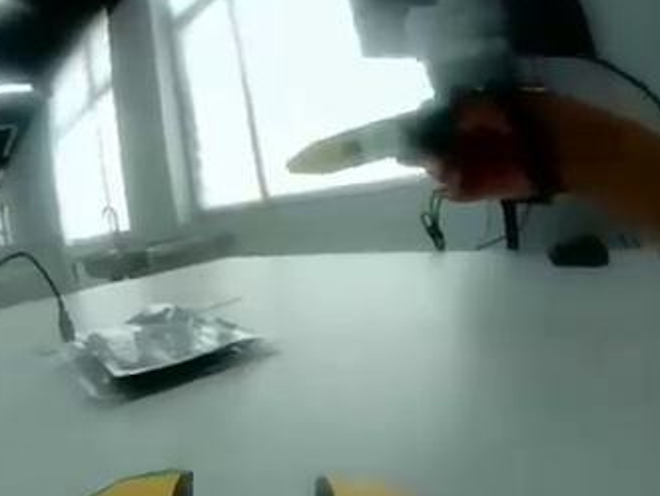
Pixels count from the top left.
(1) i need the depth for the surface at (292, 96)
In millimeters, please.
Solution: Estimated at 1774 millimeters.
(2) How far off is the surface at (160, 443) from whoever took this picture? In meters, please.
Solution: Maybe 0.205 meters.
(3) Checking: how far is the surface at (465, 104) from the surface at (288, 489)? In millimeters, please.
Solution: Close to 246 millimeters.
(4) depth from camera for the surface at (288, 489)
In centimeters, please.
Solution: Its depth is about 15.9 centimeters.
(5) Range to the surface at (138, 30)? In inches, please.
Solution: I'd estimate 88.1 inches.
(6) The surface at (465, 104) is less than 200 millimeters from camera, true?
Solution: no
